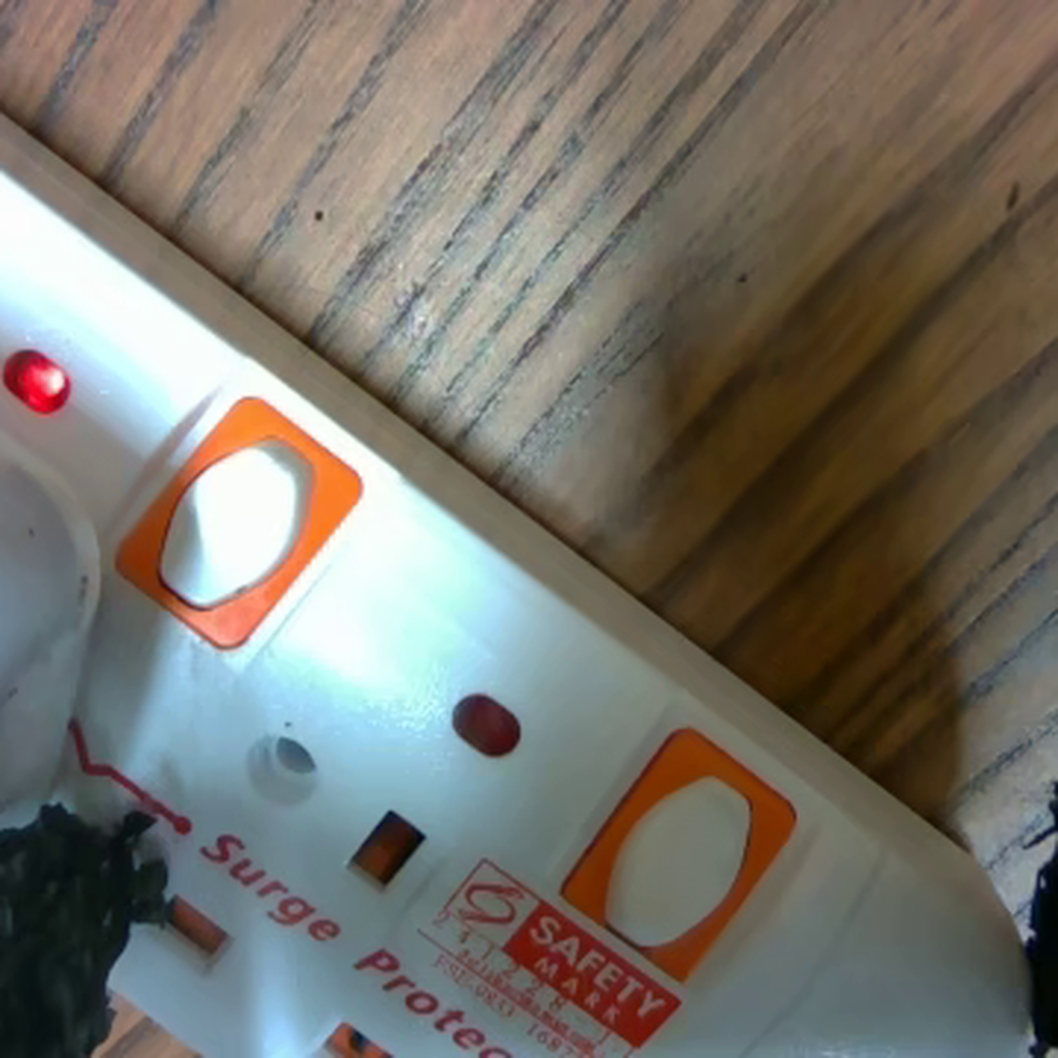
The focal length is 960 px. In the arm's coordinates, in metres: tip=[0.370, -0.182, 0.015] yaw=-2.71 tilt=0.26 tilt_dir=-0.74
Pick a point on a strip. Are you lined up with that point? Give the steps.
Strip: at (389, 706)
Going straight down, the gripper lands at: (584, 874)
Gap right in the image ≈ -0.020 m
Gap up in the image ≈ 0.016 m
Image right, in the arm's axes = (cos(yaw), sin(yaw)) = (cos(-2.71), sin(-2.71)) = (-0.908, -0.418)
Image up, in the arm's axes = (-sin(yaw), cos(yaw)) = (0.418, -0.908)
Move = gap right * image right + gap up * image up = -0.020 * (-0.908, -0.418) + 0.016 * (0.418, -0.908) = (0.025, -0.006) m
Target = tip + move = (0.370, -0.182) + (0.025, -0.006) = (0.395, -0.188) m
Length of the move = sqrt(0.025^2 + (-0.006)^2) = 0.026 m
Lined up (within 0.02 m)? 0.026 >= 0.02, so no
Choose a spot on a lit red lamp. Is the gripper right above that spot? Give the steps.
Lit red lamp: at (33, 380)
Going straight down, the gripper lands at: (584, 874)
Gap right in the image ≈ -0.055 m
Gap up in the image ≈ 0.048 m
Image right, in the arm's axes = (cos(yaw), sin(yaw)) = (cos(-2.71), sin(-2.71)) = (-0.908, -0.418)
Image up, in the arm's axes = (-sin(yaw), cos(yaw)) = (0.418, -0.908)
Move = gap right * image right + gap up * image up = -0.055 * (-0.908, -0.418) + 0.048 * (0.418, -0.908) = (0.070, -0.021) m
Target = tip + move = (0.370, -0.182) + (0.070, -0.021) = (0.440, -0.203) m
Length of the move = sqrt(0.070^2 + (-0.021)^2) = 0.073 m
Lined up (within 0.02 m)? 0.073 >= 0.02, so no
